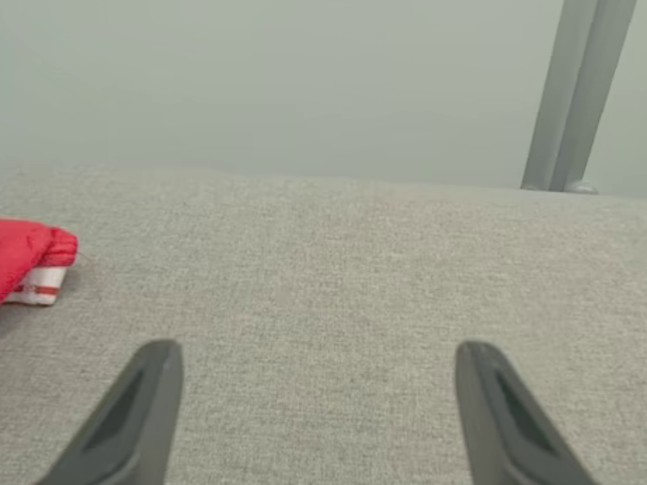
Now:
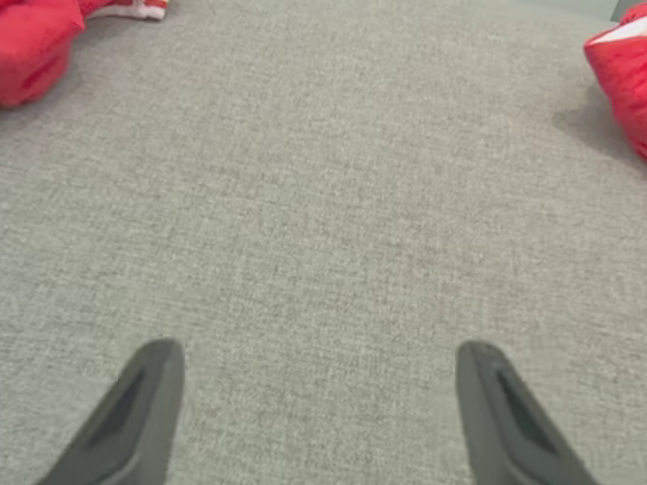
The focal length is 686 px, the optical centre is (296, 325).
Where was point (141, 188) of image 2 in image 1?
out of view
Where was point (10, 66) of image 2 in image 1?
out of view
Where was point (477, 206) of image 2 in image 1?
out of view
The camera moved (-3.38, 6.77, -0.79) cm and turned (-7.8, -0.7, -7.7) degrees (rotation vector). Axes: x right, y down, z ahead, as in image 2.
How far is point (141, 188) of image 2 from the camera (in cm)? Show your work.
In image 1: out of view, so can't triangulate
Depth ≈ 21.0 cm
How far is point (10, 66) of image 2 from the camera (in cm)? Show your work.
In image 1: out of view, so can't triangulate
Depth ≈ 20.7 cm
